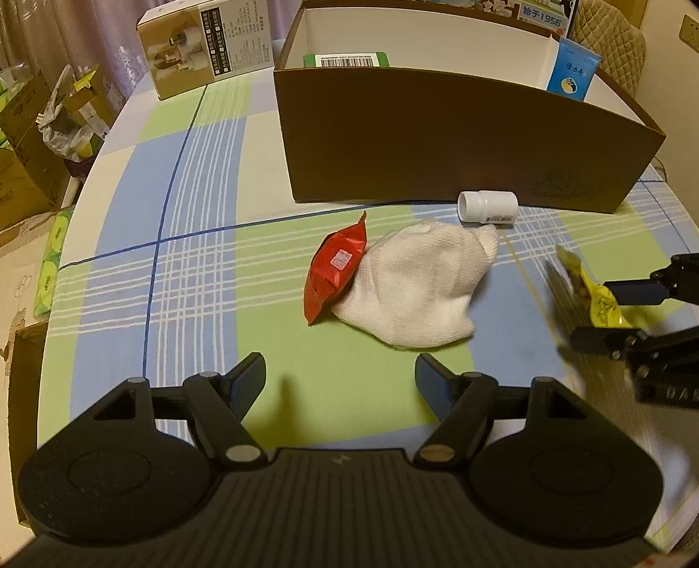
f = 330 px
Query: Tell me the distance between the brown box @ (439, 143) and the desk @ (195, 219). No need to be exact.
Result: ~206 mm
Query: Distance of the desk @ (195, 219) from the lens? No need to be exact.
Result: ~259 mm
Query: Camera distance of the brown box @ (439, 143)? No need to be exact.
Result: ~213 mm
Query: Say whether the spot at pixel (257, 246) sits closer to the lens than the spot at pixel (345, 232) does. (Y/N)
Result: N
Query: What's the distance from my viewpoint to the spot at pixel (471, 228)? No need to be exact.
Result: ~257 mm
